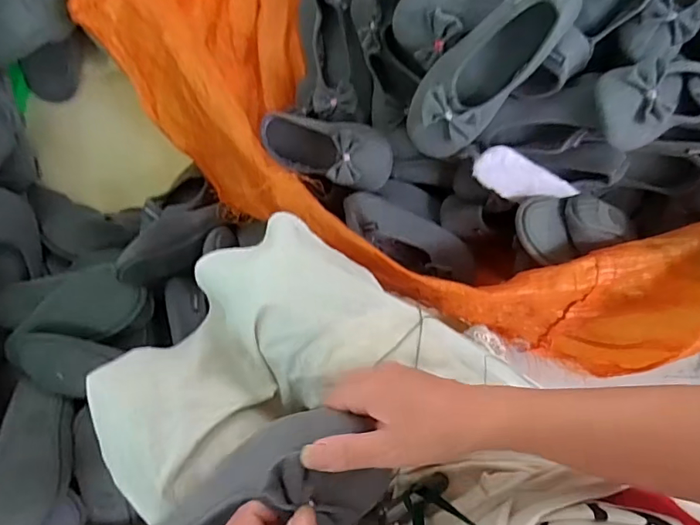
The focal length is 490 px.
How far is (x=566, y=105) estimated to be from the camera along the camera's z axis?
624mm

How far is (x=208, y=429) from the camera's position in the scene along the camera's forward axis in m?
0.428

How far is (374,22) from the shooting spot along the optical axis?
73.2cm

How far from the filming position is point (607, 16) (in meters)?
0.679

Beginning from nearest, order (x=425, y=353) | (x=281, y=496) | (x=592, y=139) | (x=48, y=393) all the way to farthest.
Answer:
(x=281, y=496), (x=425, y=353), (x=592, y=139), (x=48, y=393)

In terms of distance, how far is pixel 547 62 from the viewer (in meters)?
0.599

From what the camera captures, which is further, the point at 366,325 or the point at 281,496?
the point at 366,325

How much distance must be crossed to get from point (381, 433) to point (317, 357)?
129 millimetres

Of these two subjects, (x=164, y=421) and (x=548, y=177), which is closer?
(x=164, y=421)

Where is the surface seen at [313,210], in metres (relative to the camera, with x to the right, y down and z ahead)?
(-0.046, -0.067, 0.690)

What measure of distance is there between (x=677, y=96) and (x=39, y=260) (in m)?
1.009

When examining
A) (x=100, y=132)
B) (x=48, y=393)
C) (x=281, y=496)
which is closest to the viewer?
(x=281, y=496)

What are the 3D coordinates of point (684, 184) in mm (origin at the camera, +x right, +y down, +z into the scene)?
(559, -128, 778)

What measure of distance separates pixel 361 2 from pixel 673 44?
430mm

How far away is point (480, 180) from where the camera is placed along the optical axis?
26.48 inches

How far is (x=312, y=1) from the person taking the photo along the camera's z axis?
2.679 ft

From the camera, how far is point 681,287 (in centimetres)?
70.2

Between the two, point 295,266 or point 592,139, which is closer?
point 295,266

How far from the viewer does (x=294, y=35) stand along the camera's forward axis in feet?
3.041

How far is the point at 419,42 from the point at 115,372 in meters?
0.508

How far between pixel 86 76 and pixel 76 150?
137mm

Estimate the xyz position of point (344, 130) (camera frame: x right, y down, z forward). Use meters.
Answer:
(-0.002, -0.192, 0.761)

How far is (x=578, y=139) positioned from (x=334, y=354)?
1.490 ft
